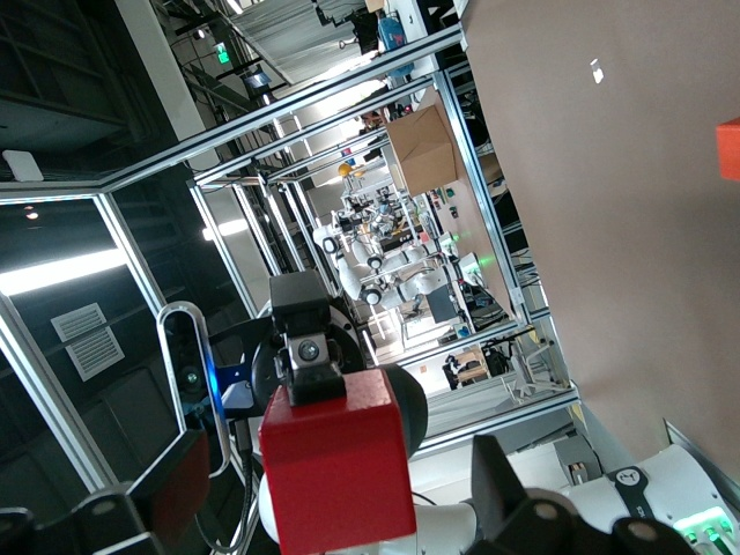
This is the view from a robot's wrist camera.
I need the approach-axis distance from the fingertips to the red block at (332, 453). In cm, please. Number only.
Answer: 4.2
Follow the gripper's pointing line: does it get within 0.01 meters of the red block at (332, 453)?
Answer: no
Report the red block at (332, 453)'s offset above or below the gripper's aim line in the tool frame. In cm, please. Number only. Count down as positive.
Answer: 2.7
